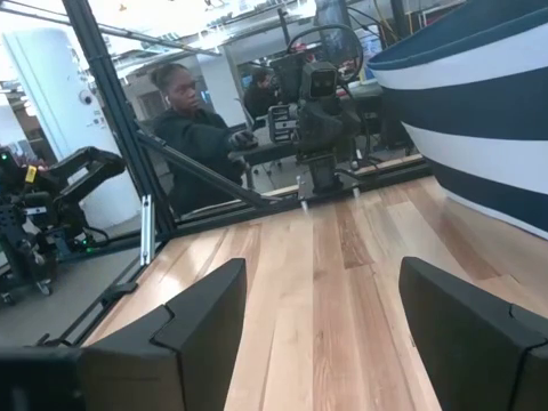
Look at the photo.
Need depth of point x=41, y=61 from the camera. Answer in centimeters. 345.3 cm.
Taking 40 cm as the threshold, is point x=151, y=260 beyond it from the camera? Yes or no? Yes.
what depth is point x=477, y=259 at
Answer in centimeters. 42.3 cm.
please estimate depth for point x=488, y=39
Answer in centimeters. 28.7 cm.
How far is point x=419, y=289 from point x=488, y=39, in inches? 11.2 in.
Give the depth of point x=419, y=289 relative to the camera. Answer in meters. 0.090 m.
